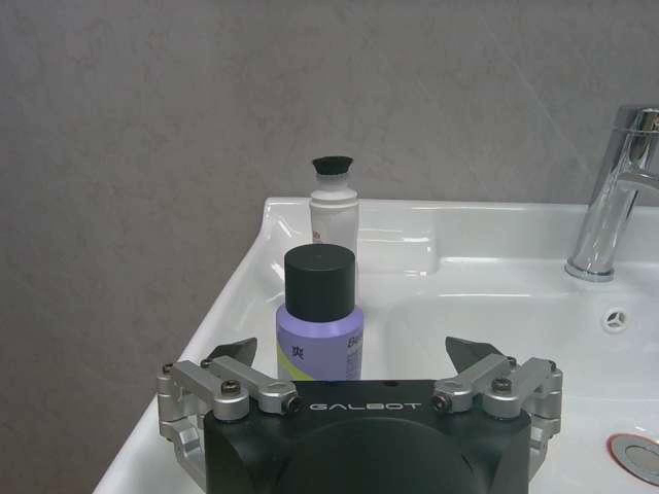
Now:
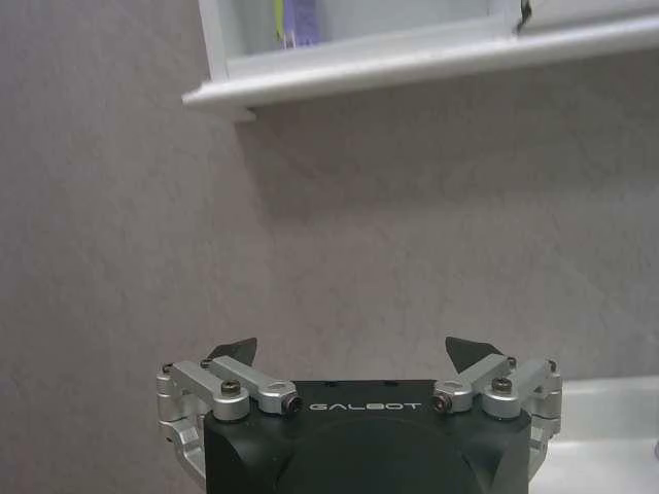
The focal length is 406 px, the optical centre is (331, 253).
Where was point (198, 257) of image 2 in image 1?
[133, 15]
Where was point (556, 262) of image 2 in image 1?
[512, 72]
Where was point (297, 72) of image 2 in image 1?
out of view
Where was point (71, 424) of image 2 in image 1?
out of view
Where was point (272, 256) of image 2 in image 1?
[218, 25]
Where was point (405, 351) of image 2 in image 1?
[348, 153]
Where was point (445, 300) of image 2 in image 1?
[396, 99]
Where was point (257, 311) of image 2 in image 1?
[197, 90]
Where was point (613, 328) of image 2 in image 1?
[551, 152]
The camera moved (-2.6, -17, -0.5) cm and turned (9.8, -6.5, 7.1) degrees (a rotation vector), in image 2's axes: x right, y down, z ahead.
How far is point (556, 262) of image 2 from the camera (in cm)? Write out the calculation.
Match in image 1: (512, 72)
Lens distortion: small
Without the rotation = (512, 72) rotated by (-9.8, 6.5, -7.1) degrees = (536, 120)
Disparity in y = 120 − 262 = -142 px
Pixels from centre = 120 − 253 = -133 px
Depth = (focal length × move down − pixels from centre × move ahead) / disparity = (406 × (-17) − (-133) × (-0.5)) / (-142) = (-6902 − 66.5) / (-142) = -6968.5 / (-142) = 49.1 cm
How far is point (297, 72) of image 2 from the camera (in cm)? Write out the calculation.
Match in image 1: out of view, so can't triangulate
Depth ≈ 36.5 cm
